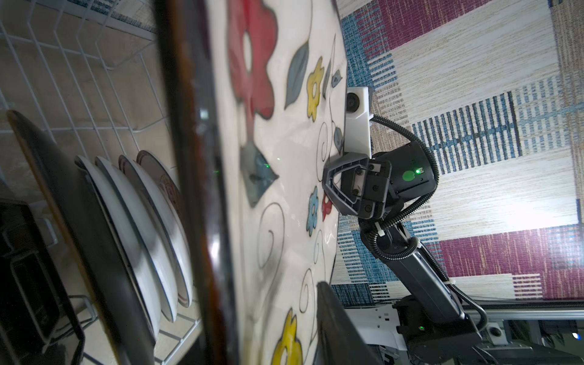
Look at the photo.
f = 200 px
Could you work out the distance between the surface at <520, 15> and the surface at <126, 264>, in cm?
About 84.0 cm, straight-line.
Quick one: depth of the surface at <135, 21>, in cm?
45.0 cm.
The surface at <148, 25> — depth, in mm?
That's 478 mm.
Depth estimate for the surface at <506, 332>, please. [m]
Looks like 0.638 m.
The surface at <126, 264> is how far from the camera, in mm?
Approximately 154 mm.
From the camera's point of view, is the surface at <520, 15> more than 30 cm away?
yes
